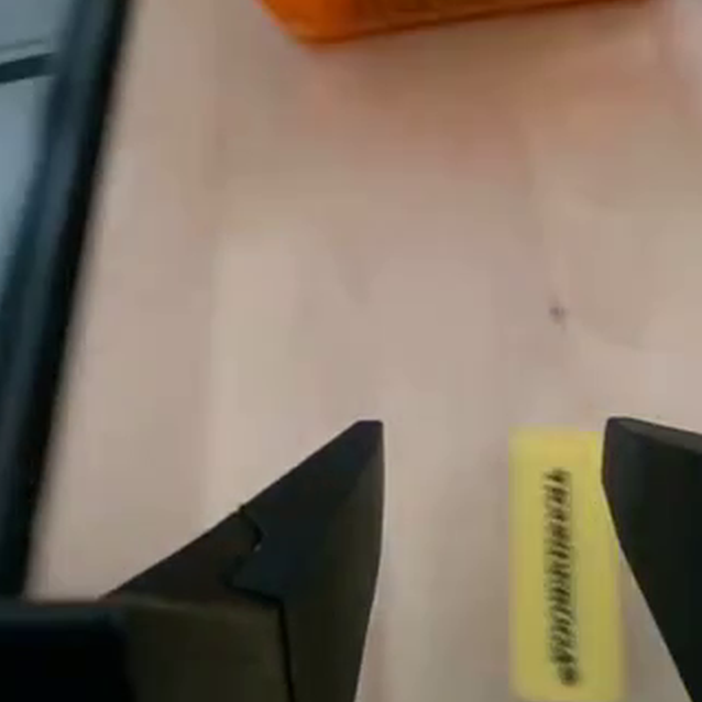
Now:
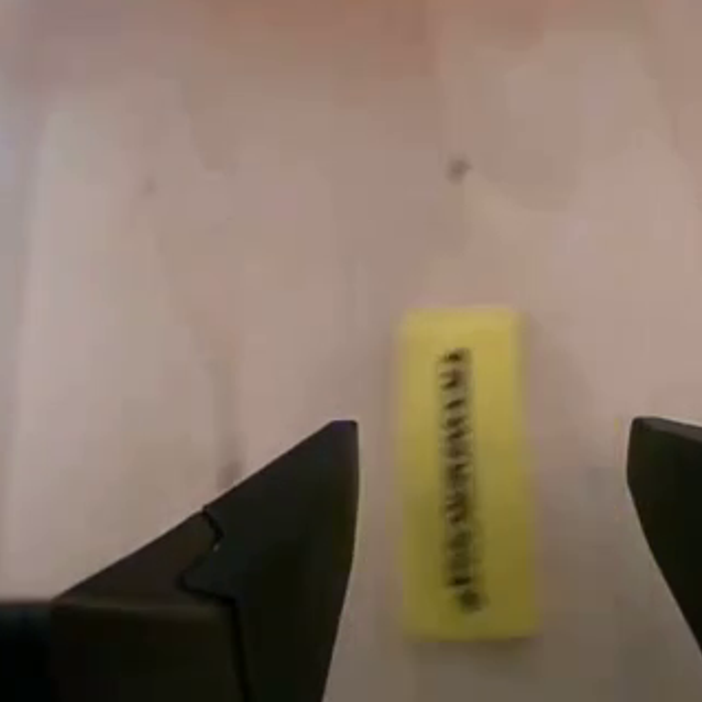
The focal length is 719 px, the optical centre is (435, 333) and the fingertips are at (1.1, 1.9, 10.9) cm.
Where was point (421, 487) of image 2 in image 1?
[530, 580]
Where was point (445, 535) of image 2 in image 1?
[549, 621]
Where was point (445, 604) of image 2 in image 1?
[550, 675]
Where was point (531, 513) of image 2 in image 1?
[614, 605]
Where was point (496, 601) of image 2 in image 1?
[589, 677]
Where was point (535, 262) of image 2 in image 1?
[621, 392]
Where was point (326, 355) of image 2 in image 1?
[451, 465]
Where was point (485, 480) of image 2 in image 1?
[580, 578]
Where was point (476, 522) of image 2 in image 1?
[573, 613]
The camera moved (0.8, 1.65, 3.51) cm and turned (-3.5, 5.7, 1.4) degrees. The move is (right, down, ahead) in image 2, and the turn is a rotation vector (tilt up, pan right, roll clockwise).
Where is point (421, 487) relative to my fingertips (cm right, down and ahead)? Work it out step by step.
In image 1: (530, 580)
Lens distortion: small
Corrected for the turn = (530, 580) rotated by (3.5, -5.7, -1.4) degrees = (462, 529)
Parallax in y = 529 - 487 = 42 px
Pixels from centre = 529 - 333 = 196 px
Depth = (focal length * move down - pixels from centre * move ahead) / parallax = (719 * 1.65 - 196 * 3.51) / 42 = (1186.35 - 687.96) / 42 = 498.39 / 42 = 11.9 cm
Right of the camera = (x - centre x) * depth / focal length = (421 - 435) * 11.9 / 719 = -0.2 cm
Down from the camera = (y - centre y) * depth / focal length = (487 - 333) * 11.9 / 719 = 2.5 cm
Offset = (right, down, depth) - fingertips = (-0.2, 2.5, 11.9) - (1.1, 1.9, 10.9) = (-1.3, 0.6, 1.0) cm
Would closing now pinch that exact spot? maybe
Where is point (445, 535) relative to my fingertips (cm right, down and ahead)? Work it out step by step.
In image 1: (549, 621)
Lens distortion: small
Corrected for the turn = (549, 621) rotated by (3.5, -5.7, -1.4) degrees = (481, 566)
Parallax in x = 481 - 445 = 36 px
Pixels from centre = 481 - 435 = 46 px
Depth = (focal length * move right - pixels from centre * move ahead) / parallax = (719 * 0.8 - 46 * 3.51) / 36 = (575.2 - 161.46) / 36 = 413.74 / 36 = 11.5 cm
Right of the camera = (x - centre x) * depth / focal length = (445 - 435) * 11.5 / 719 = 0.2 cm
Down from the camera = (y - centre y) * depth / focal length = (535 - 333) * 11.5 / 719 = 3.2 cm
Offset = (right, down, depth) - fingertips = (0.2, 3.2, 11.5) - (1.1, 1.9, 10.9) = (-0.9, 1.3, 0.6) cm
Would closing now pinch that exact spot? maybe
